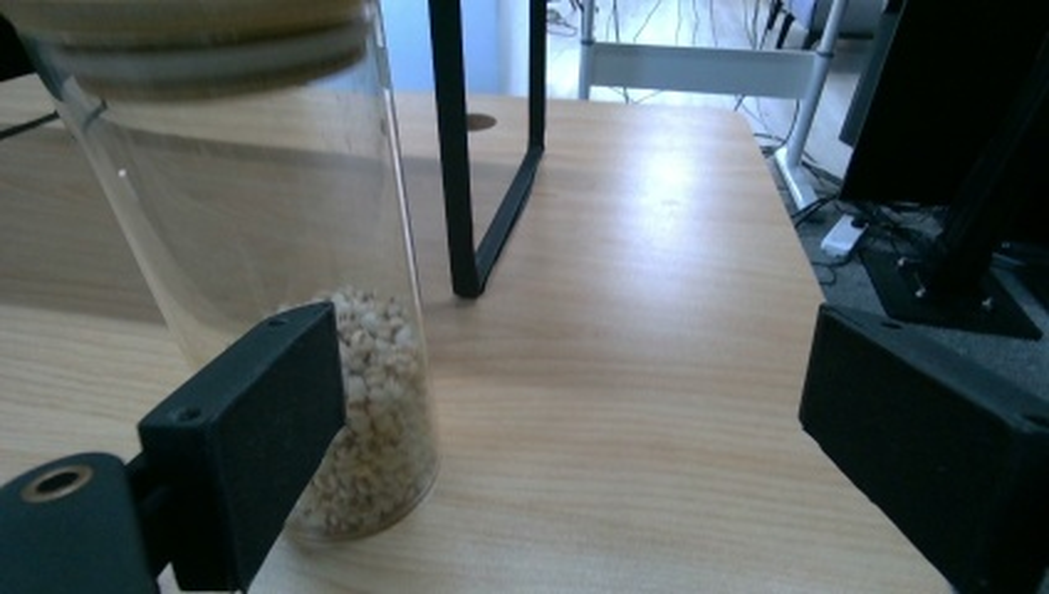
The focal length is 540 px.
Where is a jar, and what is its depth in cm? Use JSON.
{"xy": [223, 100], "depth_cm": 9.2}
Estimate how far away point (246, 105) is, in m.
0.09
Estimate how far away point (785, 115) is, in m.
2.24
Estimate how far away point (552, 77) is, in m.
2.71
